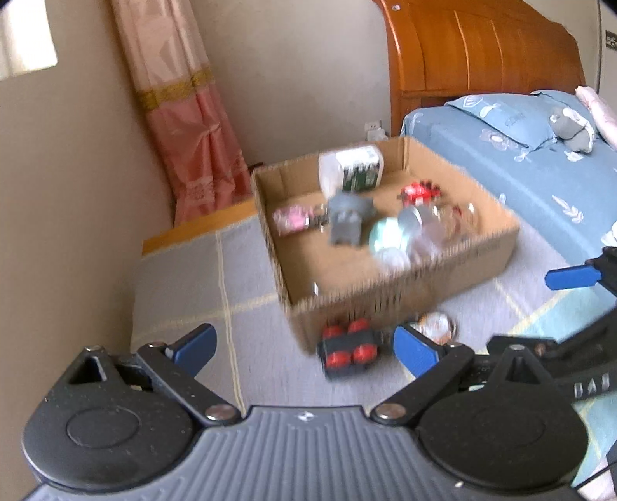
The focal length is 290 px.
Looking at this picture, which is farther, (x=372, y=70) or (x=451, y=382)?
(x=372, y=70)

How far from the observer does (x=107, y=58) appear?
453 mm

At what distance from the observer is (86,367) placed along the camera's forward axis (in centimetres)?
7.3

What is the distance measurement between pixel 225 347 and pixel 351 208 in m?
0.20

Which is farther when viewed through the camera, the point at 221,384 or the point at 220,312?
the point at 220,312

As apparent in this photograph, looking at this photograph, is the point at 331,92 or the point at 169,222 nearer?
the point at 169,222

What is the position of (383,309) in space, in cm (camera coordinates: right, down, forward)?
(6.6, 5.2, 24.6)

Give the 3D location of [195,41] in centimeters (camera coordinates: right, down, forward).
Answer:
(-30.2, -56.8, 58.5)

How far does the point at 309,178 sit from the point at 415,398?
1.265 ft

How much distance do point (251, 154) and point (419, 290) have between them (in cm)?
108.1

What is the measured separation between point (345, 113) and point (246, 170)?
0.54m

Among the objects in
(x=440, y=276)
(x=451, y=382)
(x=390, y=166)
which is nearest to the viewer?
(x=451, y=382)

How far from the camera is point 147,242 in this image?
43.4 centimetres

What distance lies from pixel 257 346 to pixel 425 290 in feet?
0.56

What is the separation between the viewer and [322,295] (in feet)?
0.97

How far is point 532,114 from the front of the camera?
0.78 meters

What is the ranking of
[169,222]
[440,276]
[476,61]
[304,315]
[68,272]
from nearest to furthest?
[304,315] < [440,276] < [68,272] < [169,222] < [476,61]

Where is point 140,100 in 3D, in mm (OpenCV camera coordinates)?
(-478, -435, 643)

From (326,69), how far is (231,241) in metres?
0.97

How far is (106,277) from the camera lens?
0.37m

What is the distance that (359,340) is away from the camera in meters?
0.22

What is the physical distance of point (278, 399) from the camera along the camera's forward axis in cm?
23.5

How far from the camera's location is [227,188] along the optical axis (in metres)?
0.85
